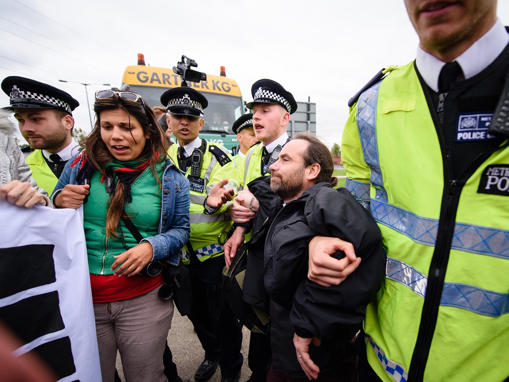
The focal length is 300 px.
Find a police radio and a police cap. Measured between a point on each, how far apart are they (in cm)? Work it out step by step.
Police radio: at (196, 162), depth ≈ 175.7 cm
Police cap: at (272, 95), depth ≈ 173.5 cm
Difference in the image plane ≈ 58.7 cm
Depth difference = 175.7 - 173.5 = 2.2 cm
Straight-line distance = sqrt(difference in the image plane^2 + depth difference^2) = sqrt(58.7^2 + 2.2^2) = 58.7 cm
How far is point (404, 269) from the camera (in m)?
0.85
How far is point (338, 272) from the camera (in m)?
0.81
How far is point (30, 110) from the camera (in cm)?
147.8
